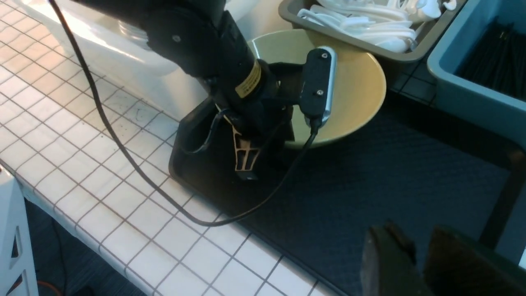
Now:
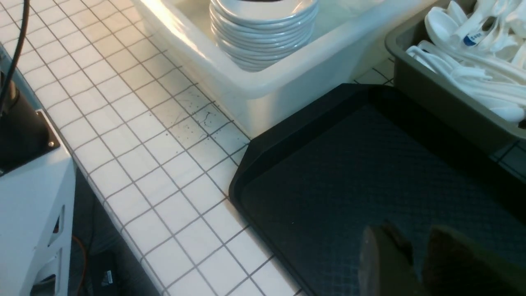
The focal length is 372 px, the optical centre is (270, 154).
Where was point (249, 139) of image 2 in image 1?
[178, 122]
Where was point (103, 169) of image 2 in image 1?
[47, 179]
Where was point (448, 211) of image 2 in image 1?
[365, 142]
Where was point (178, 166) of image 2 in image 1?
[118, 160]
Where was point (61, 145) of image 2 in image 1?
[2, 170]
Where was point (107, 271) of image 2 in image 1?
out of view
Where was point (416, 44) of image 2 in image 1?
[308, 8]
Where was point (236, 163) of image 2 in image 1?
[171, 145]
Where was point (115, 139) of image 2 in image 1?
[54, 151]
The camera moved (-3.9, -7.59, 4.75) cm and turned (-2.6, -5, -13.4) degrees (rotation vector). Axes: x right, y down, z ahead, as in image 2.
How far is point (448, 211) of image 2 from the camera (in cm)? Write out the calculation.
Same point in image 1: (365, 142)
Lens distortion: small
With the camera's turn undone = (365, 142) rotated by (2.6, 5, 13.4) degrees = (403, 152)
Disparity in y = 152 - 211 = -59 px
Pixels from centre = 152 - 154 = -2 px
Depth = (focal length * move down - pixels from centre * move ahead) / disparity = (372 * (-7.59) - (-2) * 4.75) / (-59) = (-2823.48 - (-9.5)) / (-59) = -2813.98 / (-59) = 47.7 cm
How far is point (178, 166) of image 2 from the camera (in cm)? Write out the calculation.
Same point in image 1: (118, 160)
Lens distortion: small
With the camera's turn undone = (118, 160) rotated by (2.6, 5, 13.4) degrees = (159, 113)
Disparity in y = 113 - 166 = -53 px
Pixels from centre = 113 - 154 = -41 px
Depth = (focal length * move down - pixels from centre * move ahead) / disparity = (372 * (-7.59) - (-41) * 4.75) / (-53) = (-2823.48 - (-194.75)) / (-53) = -2628.73 / (-53) = 49.6 cm
